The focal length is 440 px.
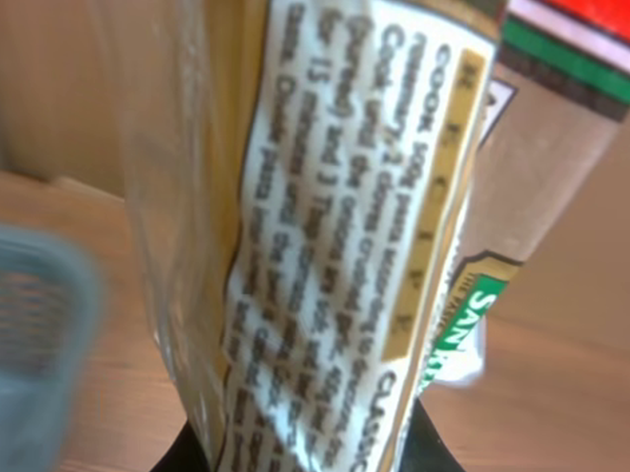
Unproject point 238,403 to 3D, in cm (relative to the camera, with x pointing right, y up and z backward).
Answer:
(-1.3, -2.8, -7.3)

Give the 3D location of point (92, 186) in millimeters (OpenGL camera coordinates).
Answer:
(-364, 81, -695)

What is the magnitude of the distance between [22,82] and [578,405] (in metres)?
1.045

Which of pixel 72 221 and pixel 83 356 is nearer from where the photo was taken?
pixel 83 356

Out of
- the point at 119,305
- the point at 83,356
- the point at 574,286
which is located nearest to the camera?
the point at 83,356

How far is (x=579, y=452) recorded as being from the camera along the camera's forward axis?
743 mm

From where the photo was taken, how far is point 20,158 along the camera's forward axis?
2.188ft

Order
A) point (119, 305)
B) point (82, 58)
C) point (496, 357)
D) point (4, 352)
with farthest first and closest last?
point (496, 357)
point (119, 305)
point (82, 58)
point (4, 352)

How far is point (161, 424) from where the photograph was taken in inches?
21.57

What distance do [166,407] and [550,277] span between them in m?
0.631

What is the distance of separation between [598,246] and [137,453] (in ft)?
2.333

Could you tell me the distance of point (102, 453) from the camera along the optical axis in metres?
0.505

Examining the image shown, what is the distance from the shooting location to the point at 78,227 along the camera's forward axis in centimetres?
67.7

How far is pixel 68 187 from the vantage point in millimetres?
697

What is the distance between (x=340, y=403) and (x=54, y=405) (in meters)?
0.303

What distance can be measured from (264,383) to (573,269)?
77.3 cm

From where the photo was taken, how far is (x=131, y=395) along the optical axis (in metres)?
0.557

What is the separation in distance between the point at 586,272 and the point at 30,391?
0.811 meters

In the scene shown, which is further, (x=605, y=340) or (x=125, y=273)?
(x=605, y=340)

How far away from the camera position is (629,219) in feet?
2.051

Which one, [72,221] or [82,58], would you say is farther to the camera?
[72,221]

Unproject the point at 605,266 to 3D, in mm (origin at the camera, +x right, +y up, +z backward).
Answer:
(460, -49, -702)

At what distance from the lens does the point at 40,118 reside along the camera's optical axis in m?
0.606
